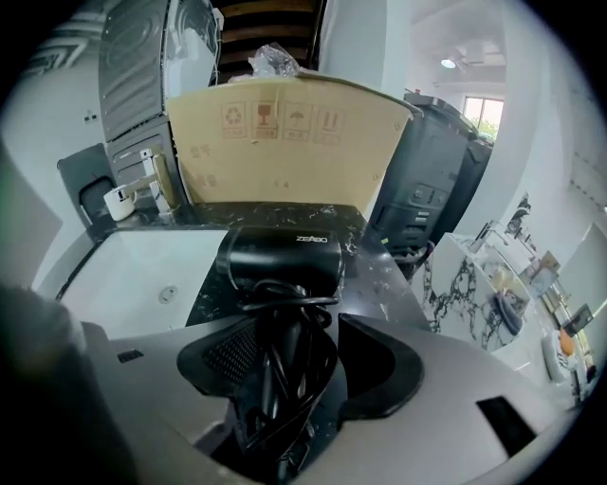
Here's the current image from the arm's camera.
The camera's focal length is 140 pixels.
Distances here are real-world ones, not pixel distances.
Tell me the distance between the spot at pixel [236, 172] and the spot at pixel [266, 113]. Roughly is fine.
Around 145 mm, point to point.

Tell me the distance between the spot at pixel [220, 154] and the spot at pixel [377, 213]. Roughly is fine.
Around 762 mm, point to point.

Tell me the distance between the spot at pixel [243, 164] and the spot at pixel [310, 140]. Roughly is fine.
Around 153 mm, point to point.

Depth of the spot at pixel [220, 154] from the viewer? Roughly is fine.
258 mm from the camera.

